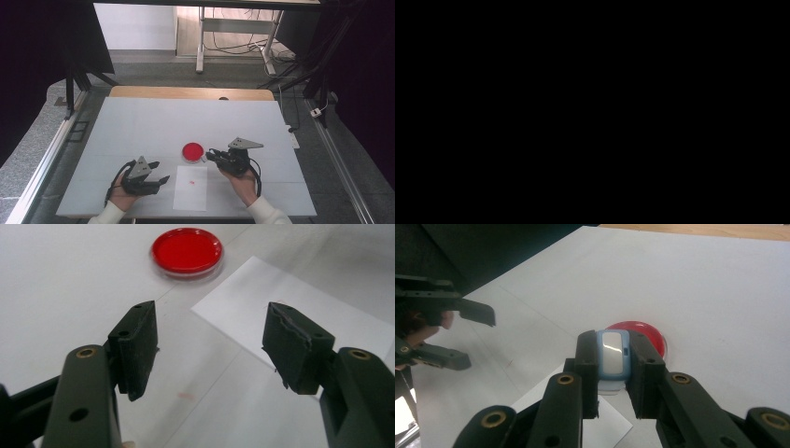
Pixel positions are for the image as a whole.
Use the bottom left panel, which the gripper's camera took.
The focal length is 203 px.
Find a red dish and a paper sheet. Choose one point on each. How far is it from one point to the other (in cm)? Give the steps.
Red dish: pixel (186, 249), depth ~ 21.8 cm
Paper sheet: pixel (330, 313), depth ~ 18.6 cm
Difference in the image plane ~ 15.3 cm
Depth difference = 21.8 - 18.6 = 3.2 cm
Straight-line distance = sqrt(difference in the image plane**2 + depth difference**2) = sqrt(15.3**2 + 3.2**2) = 15.6 cm
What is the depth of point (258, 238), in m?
0.251
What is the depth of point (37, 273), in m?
0.216
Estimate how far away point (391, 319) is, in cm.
18.2
